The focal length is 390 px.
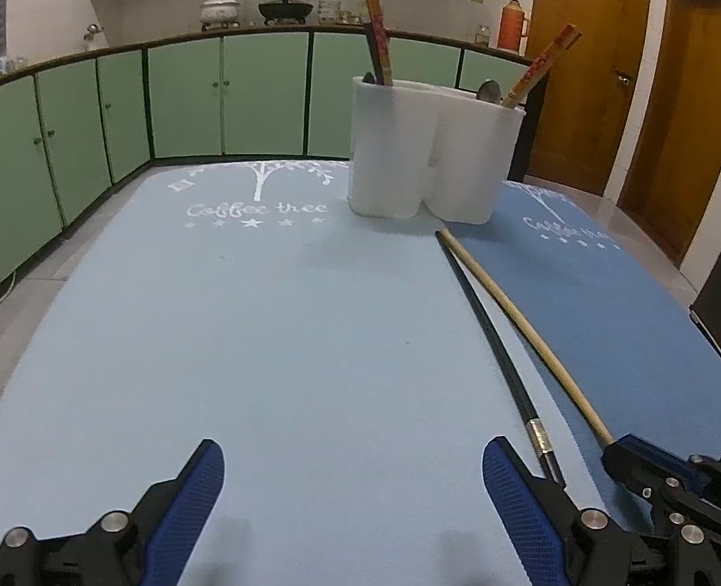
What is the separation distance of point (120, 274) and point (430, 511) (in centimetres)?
25.9

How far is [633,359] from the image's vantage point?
0.747 feet

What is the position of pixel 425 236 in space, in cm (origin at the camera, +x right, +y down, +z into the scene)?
(5.6, -4.9, 32.7)

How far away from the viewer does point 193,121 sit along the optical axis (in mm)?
1846

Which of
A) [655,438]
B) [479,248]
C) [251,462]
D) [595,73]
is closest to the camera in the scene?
[251,462]

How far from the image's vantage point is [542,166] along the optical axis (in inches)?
95.30

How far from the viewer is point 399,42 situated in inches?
62.16

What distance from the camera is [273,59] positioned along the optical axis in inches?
65.10

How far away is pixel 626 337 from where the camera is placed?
24.7 cm

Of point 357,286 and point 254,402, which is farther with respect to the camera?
point 357,286

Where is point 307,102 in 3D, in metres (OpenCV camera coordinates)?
(-0.264, -0.994, 1.796)

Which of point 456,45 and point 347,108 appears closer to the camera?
point 456,45

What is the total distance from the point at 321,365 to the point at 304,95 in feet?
6.29

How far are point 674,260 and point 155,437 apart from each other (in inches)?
101.05

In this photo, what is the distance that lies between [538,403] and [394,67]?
6.211 ft

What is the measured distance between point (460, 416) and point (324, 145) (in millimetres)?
1971

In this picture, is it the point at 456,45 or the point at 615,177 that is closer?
the point at 456,45

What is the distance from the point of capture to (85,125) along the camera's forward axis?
1.27 m

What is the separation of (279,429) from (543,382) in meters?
0.15

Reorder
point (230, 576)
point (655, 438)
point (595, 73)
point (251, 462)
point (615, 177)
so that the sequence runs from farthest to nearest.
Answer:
point (615, 177) > point (595, 73) > point (655, 438) > point (251, 462) > point (230, 576)

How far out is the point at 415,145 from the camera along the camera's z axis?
0.31m

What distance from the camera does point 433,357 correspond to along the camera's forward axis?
0.21 metres

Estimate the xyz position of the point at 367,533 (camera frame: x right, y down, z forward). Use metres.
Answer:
(0.003, 0.092, 0.127)
